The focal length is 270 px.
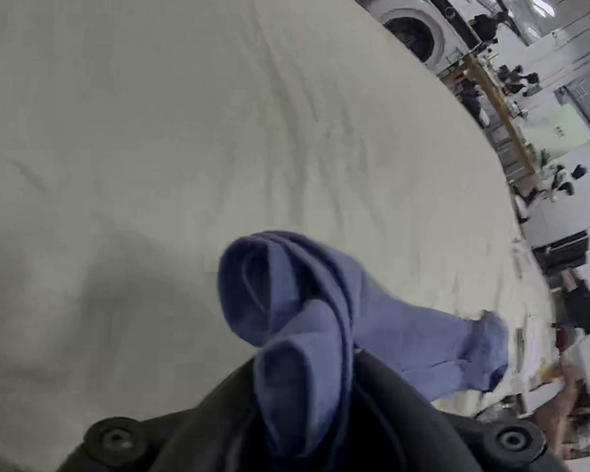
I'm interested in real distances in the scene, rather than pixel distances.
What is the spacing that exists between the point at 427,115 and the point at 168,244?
689mm

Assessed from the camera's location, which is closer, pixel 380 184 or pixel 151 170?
pixel 151 170

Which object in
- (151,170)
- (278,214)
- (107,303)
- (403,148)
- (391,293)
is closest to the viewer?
(107,303)

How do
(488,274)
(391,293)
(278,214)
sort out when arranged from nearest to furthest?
(278,214), (391,293), (488,274)

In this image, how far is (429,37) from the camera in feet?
3.65

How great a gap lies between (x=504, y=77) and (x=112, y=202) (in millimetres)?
5682

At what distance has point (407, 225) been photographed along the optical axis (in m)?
0.38

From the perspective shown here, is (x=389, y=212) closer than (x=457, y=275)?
Yes

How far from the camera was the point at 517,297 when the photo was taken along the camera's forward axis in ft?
2.30

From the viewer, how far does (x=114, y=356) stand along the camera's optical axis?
0.447 feet

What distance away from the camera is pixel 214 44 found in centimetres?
24.3

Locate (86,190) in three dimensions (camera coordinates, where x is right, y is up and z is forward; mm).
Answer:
(-141, 27, 146)

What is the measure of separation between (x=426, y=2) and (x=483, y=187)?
3.426 feet

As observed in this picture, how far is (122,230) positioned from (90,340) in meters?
0.07

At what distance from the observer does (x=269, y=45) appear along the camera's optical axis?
30.0 centimetres

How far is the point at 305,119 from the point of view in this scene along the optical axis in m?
0.30

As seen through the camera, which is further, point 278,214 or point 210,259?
point 278,214

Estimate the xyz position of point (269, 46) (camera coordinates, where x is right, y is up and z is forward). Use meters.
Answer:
(-0.038, 0.250, 0.299)

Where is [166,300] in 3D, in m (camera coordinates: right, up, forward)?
(-0.086, -0.044, 0.167)

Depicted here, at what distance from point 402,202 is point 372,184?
0.235 feet

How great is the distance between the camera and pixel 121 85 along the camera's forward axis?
0.566 ft

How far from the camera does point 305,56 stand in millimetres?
344

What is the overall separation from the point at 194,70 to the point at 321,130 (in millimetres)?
166
